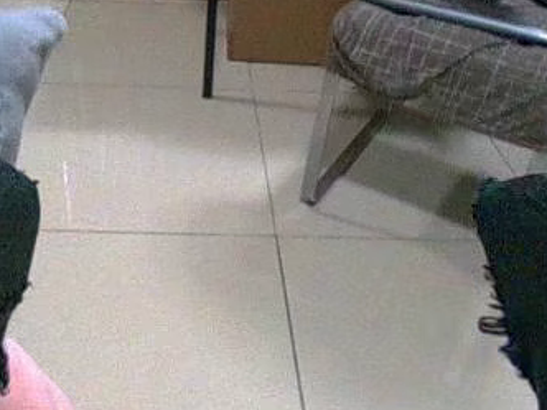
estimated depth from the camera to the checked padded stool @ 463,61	100.4 centimetres
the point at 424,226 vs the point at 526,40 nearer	The point at 526,40
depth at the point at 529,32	101.1 centimetres
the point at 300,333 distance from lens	109.2 centimetres
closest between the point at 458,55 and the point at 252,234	The point at 458,55
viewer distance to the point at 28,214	9.7 centimetres
